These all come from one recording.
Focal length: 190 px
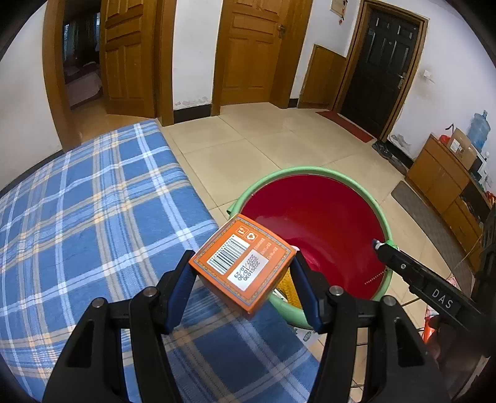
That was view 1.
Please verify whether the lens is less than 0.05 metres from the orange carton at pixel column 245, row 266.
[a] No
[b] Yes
[a]
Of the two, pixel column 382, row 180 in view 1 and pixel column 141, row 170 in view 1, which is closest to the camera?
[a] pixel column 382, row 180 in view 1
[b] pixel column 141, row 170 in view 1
[b]
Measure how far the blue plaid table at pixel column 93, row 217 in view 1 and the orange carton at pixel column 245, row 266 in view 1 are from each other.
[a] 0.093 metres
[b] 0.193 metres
[b]
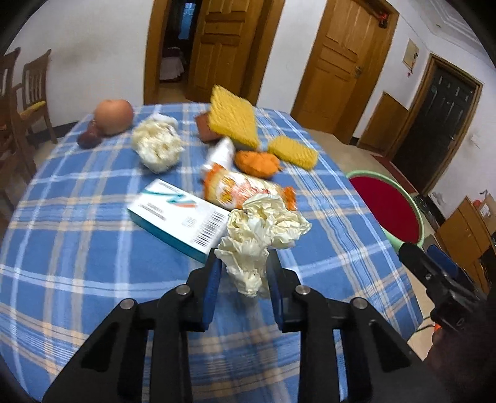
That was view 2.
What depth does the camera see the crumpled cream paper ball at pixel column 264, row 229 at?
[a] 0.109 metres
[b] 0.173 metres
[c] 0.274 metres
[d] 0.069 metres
[a]
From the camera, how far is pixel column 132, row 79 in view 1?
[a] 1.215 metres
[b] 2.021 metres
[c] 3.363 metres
[a]
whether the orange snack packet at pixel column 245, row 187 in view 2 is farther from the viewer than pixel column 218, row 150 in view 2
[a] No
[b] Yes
[a]
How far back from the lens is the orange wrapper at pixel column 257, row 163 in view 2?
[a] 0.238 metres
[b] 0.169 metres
[a]
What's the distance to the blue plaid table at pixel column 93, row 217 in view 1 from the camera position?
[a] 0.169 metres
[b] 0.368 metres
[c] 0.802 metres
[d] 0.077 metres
[a]
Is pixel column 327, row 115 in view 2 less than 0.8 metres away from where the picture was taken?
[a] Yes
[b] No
[b]
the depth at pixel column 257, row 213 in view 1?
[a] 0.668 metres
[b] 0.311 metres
[b]
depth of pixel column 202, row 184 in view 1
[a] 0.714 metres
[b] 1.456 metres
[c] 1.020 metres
[c]
